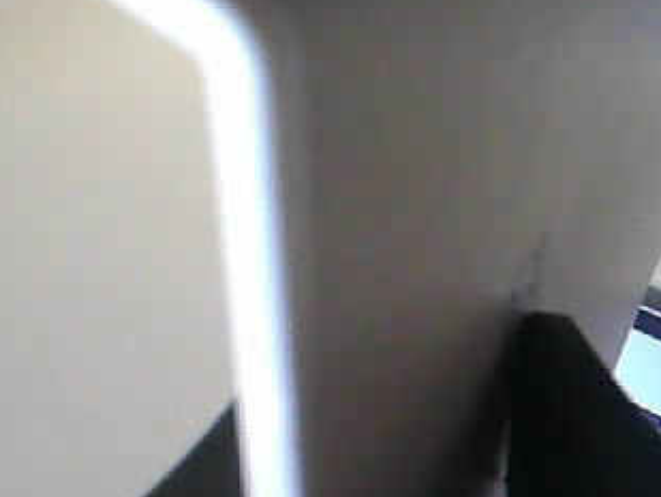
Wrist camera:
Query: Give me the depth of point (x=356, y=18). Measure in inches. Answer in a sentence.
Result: The distance between the lens and point (x=356, y=18) is 2.7 in.
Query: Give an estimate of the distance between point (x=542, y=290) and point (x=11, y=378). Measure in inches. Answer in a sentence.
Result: The Euclidean distance from point (x=542, y=290) to point (x=11, y=378) measures 6.6 in.
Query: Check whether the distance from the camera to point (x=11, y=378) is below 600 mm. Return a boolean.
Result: true
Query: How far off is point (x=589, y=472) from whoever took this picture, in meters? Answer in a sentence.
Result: From where the picture was taken, point (x=589, y=472) is about 0.095 m away.
